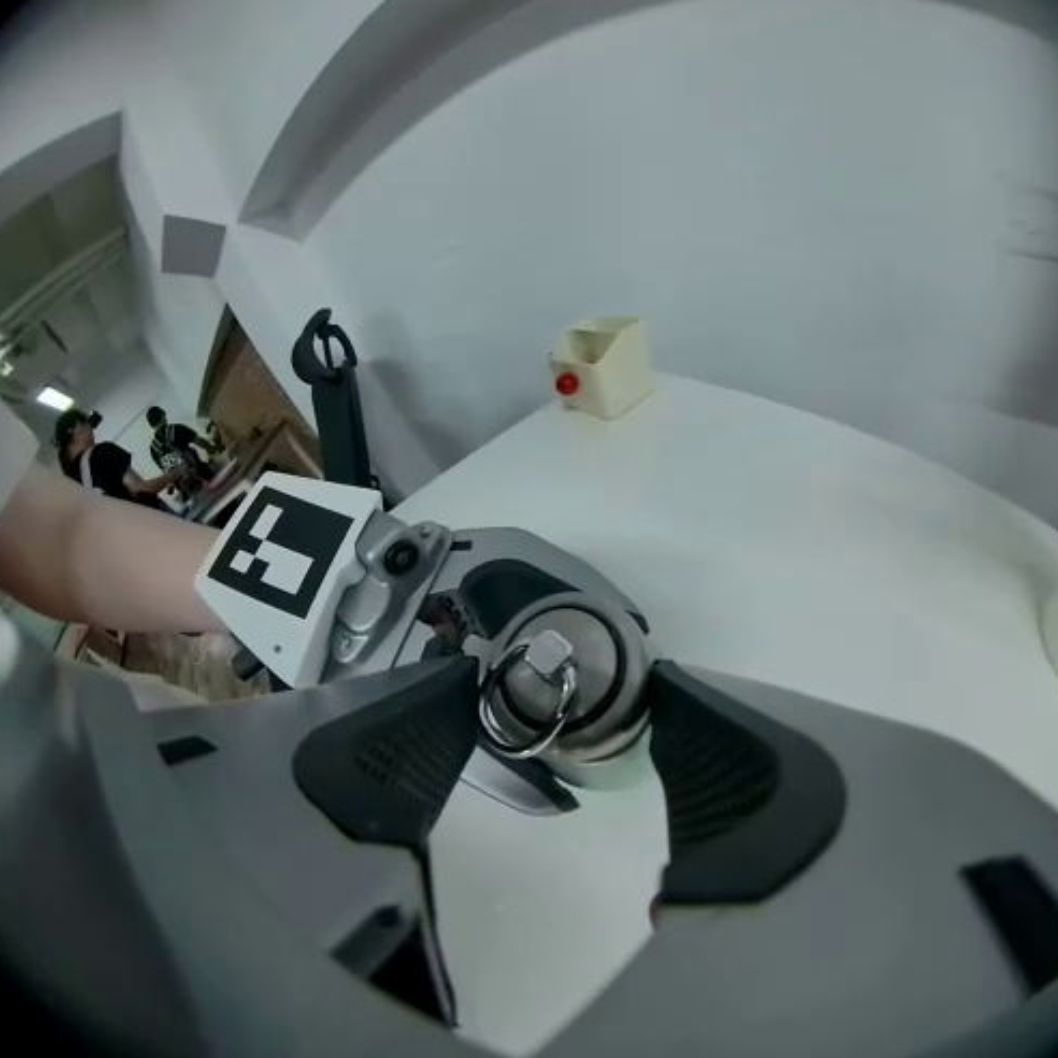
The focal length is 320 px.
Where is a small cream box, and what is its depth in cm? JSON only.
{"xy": [605, 362], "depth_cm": 37.6}
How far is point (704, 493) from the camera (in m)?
0.299
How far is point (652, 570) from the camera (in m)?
0.263
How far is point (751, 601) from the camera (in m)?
0.216
